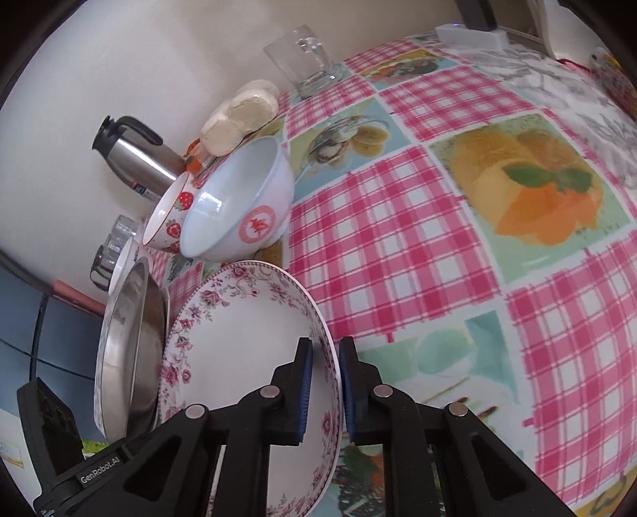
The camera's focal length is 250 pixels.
Judging by depth only, is the point at (497, 182) nearer to the viewer than the point at (374, 106)?
Yes.
Give me the depth of the point at (447, 469).
~4.9 cm.
What's the distance from my viewpoint to the point at (391, 271)?
~13.1 cm.
The point at (447, 469) and the point at (497, 182): distance?
~14.7 cm.
